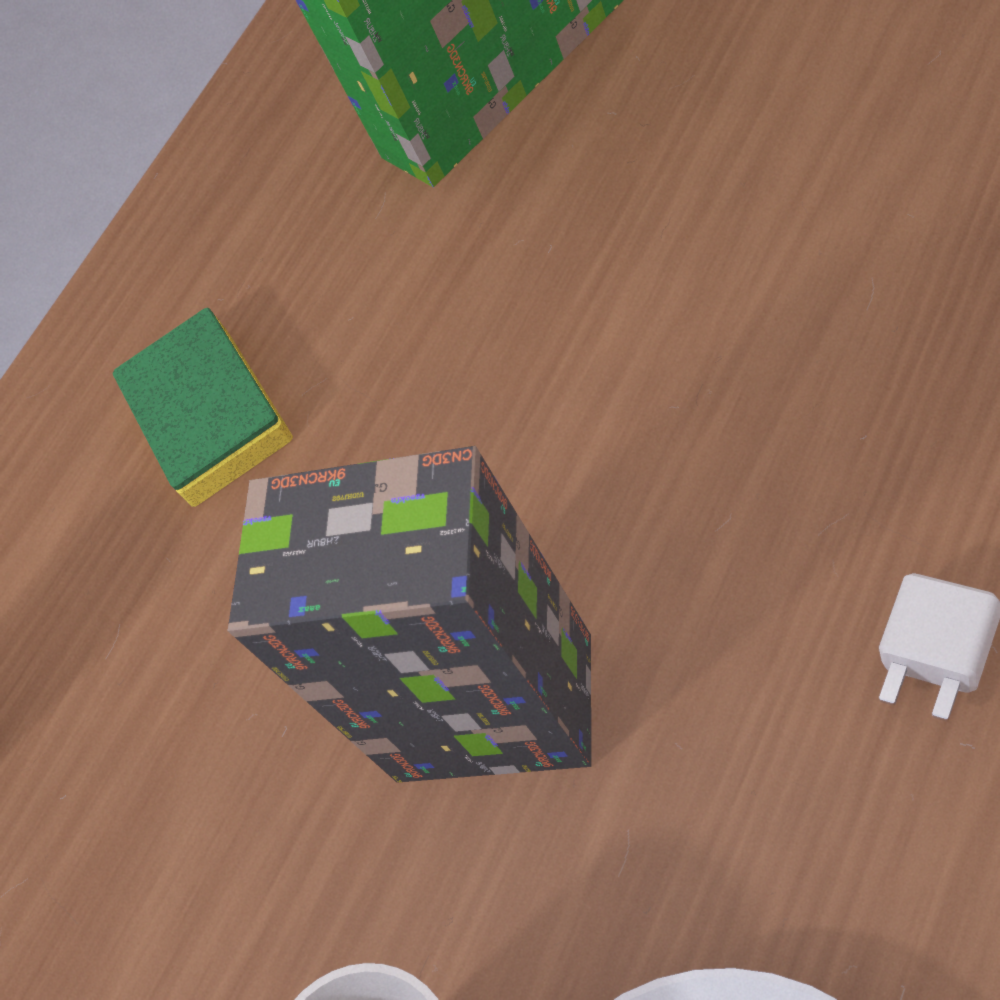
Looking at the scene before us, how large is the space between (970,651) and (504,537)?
0.20 metres

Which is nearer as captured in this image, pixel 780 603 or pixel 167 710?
pixel 780 603

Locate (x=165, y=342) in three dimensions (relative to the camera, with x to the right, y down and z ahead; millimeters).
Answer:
(-194, -91, 799)

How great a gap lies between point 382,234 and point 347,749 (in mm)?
326

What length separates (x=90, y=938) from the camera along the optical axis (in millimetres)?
646

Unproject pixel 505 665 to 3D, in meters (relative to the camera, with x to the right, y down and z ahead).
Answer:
(0.002, 0.063, 0.520)

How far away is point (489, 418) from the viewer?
728mm

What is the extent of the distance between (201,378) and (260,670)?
181 mm

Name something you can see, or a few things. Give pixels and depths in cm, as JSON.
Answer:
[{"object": "box", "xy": [416, 616], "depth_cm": 48.6}]

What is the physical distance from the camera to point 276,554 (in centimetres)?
51.1

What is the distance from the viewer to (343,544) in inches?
19.83

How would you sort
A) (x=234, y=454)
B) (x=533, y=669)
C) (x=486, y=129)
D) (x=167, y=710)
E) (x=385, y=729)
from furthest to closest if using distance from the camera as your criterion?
(x=486, y=129) > (x=234, y=454) > (x=167, y=710) > (x=385, y=729) > (x=533, y=669)

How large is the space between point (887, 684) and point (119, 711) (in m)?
0.38

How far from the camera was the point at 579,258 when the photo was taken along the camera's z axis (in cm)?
76.5

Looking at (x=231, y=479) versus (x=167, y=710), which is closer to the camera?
(x=167, y=710)

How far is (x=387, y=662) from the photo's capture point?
1.709 ft

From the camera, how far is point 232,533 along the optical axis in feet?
2.44

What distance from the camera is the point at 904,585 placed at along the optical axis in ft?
1.92
